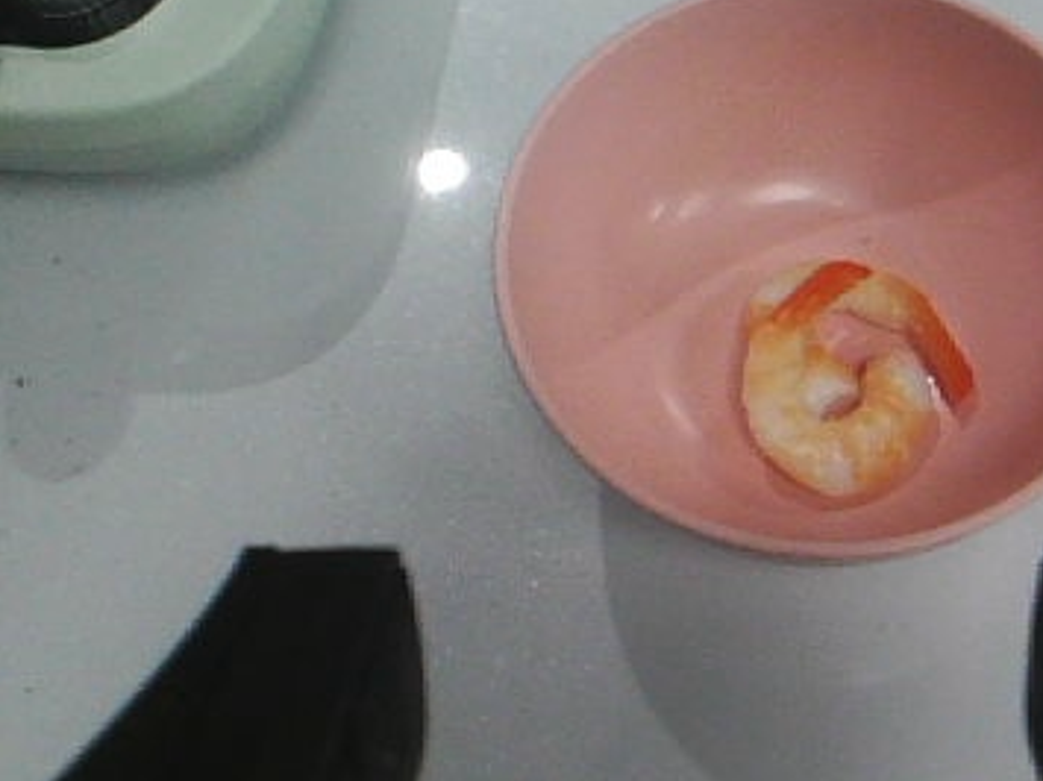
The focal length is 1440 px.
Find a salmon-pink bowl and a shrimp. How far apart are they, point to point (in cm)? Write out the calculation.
Salmon-pink bowl: at (777, 124), depth ≈ 34.0 cm
Shrimp: at (841, 427), depth ≈ 31.6 cm
Offset in the image plane ≈ 7.0 cm
Depth offset = 34.0 − 31.6 = 2.4 cm
Total distance = √(offset in the image plane² + depth offset²) = √(7.0² + 2.4²) = 7.4 cm
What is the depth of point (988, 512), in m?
0.262
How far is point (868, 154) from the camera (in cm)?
34.3
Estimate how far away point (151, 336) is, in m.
0.356
